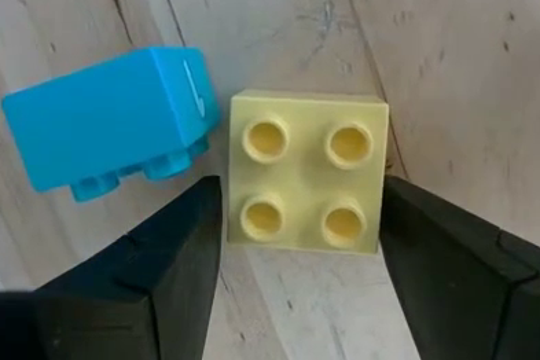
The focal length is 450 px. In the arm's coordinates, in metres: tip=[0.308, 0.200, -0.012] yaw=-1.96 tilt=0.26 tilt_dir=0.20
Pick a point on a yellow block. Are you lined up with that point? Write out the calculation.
Yellow block: at (307, 171)
Spot straight below the gripper: (311, 200)
Offset right in the picture ≈ 0.001 m
Offset up in the picture ≈ 0.014 m
Picture right, in the arm's axes = (cos(yaw), sin(yaw)) = (cos(-1.96), sin(-1.96)) = (-0.379, -0.925)
Picture up, in the arm's axes = (-sin(yaw), cos(yaw)) = (0.925, -0.379)
Move = offset right × picture right + offset up × picture up = 0.001 × (-0.379, -0.925) + 0.014 × (0.925, -0.379) = (0.013, -0.006) m
New position = tip + move = (0.308, 0.200) + (0.013, -0.006) = (0.321, 0.194) m
Length of the move = √(0.013² + (-0.006)²) = 0.014 m
Lined up (within 0.02 m)? 0.014 < 0.02, so yes
